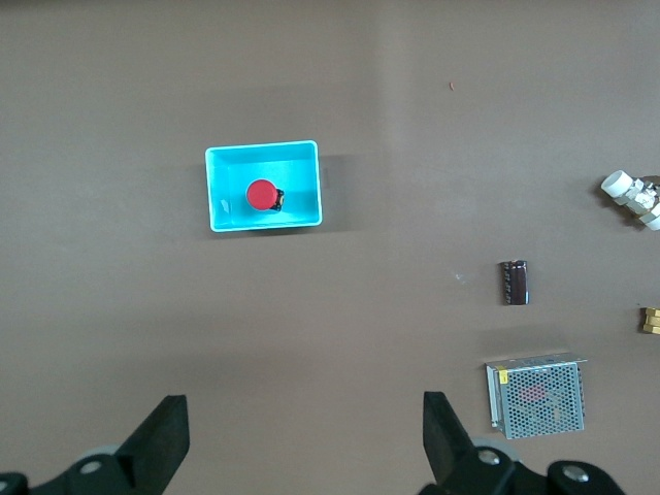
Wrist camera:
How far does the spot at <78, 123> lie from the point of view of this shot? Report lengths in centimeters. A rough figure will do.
Approximately 58 cm.
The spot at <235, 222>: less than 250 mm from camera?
nope
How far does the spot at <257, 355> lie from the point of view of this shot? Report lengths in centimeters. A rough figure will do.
That's 59 cm.
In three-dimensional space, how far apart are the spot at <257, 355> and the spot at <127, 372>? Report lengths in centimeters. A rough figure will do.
They're about 20 cm apart.
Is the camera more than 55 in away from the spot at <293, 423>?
nope
